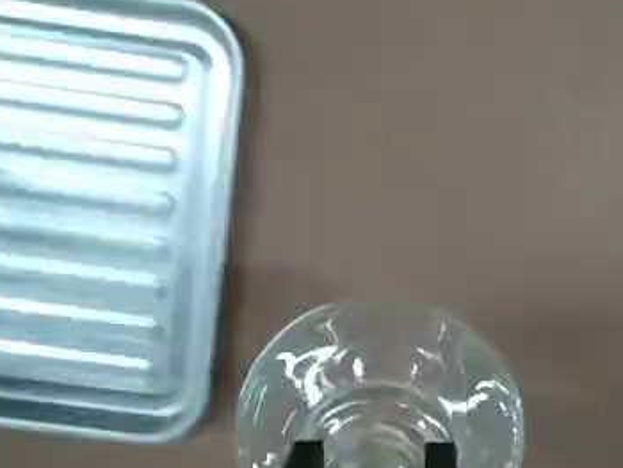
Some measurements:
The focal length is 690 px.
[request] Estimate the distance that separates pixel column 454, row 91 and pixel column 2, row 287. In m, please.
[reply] About 0.224 m, straight-line.
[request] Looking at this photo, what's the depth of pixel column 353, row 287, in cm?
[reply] 32.0 cm from the camera.
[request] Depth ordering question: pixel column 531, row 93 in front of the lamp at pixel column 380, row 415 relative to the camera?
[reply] No
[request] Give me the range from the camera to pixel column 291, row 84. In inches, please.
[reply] It's 12.4 in away.
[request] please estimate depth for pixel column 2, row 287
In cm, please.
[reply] Pixel column 2, row 287 sits about 33.7 cm away.
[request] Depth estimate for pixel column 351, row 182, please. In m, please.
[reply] Pixel column 351, row 182 sits about 0.316 m away.
